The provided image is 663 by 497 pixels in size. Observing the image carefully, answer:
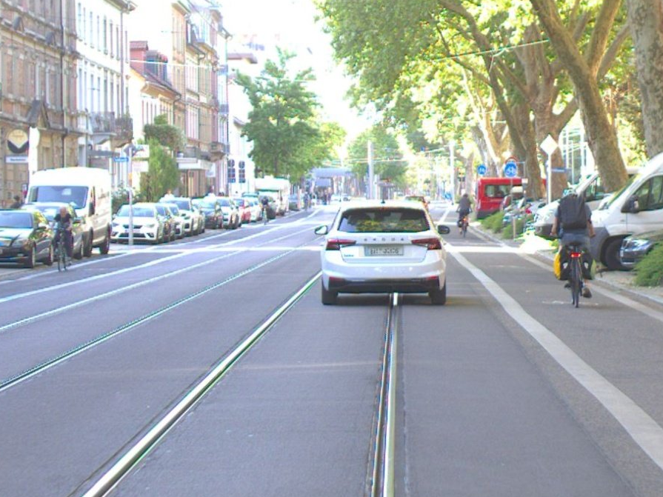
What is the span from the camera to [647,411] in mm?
17484

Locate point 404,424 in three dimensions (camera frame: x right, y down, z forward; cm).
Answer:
(48, 115, 1672)

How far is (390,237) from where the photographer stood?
33567 mm

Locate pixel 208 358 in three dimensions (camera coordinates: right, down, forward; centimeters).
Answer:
(-108, 97, 2240)

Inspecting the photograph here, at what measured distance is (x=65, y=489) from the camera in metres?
12.8

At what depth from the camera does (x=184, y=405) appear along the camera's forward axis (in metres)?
17.6

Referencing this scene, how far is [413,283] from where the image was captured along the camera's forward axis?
33.8m

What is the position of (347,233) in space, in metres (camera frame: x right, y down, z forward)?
(0.22, -0.20, 33.97)

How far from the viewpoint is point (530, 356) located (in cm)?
2301

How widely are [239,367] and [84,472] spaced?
8.04 m

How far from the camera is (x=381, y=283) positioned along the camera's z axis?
33775 mm

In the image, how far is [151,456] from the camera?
47.8ft

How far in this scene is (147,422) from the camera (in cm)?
1639
